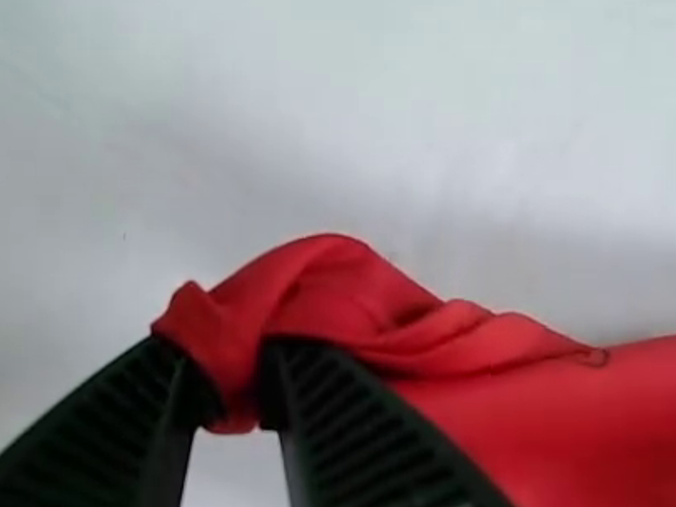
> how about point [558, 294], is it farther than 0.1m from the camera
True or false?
True.
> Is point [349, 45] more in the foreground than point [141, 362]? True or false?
False.
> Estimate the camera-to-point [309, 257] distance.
The camera is 0.142m from point [309, 257].
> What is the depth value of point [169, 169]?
0.219m from the camera.
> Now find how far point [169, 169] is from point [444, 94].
I get 0.088m.
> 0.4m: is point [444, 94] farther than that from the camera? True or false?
False.
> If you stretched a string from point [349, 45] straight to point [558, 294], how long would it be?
Around 0.098m.
